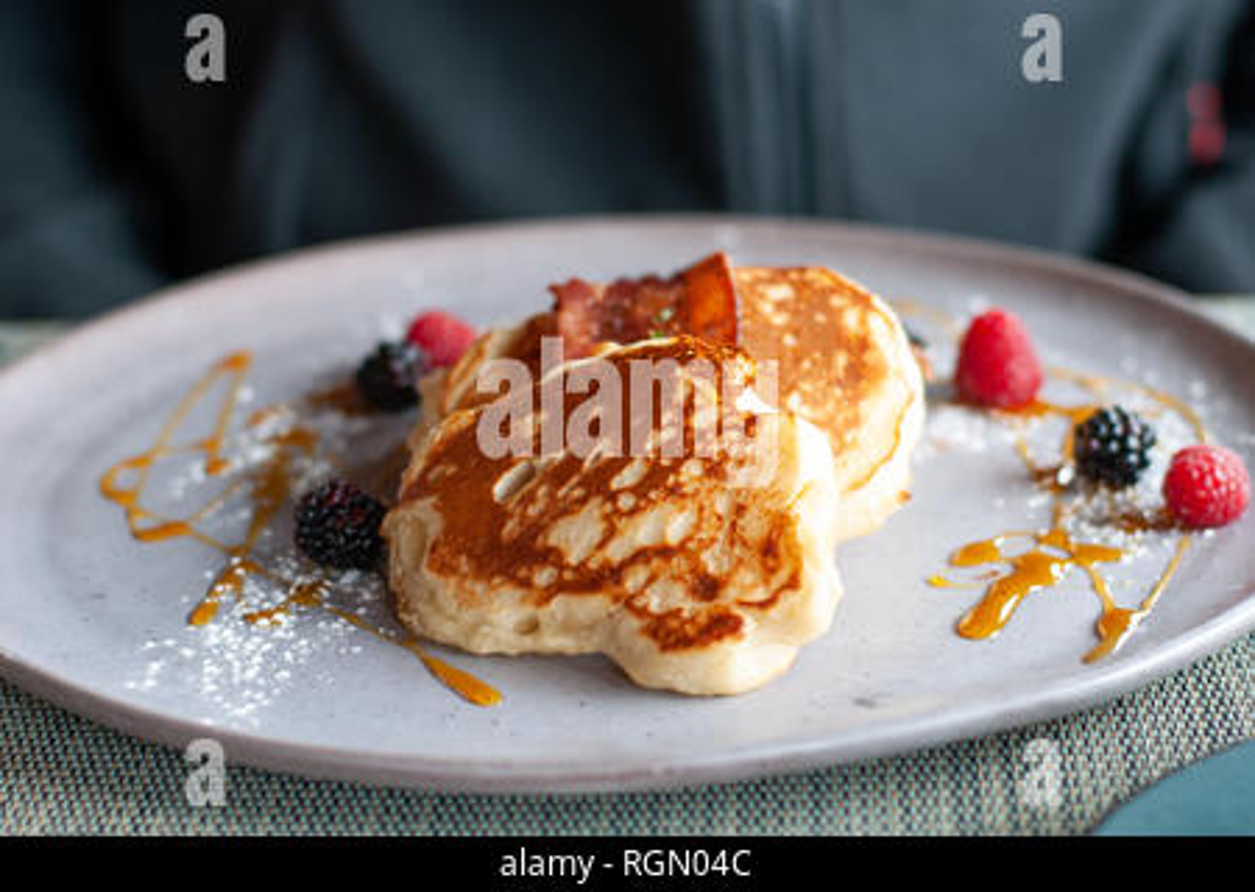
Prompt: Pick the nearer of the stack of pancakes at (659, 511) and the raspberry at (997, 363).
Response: The stack of pancakes

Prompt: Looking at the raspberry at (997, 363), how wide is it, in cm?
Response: Around 2.0 centimeters

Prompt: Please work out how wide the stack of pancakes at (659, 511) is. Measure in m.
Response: Around 0.114 meters

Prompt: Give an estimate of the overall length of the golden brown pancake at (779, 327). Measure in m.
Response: Around 0.097 meters

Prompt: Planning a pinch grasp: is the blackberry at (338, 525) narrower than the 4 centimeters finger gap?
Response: Yes

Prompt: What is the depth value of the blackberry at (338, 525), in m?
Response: Around 0.433 meters

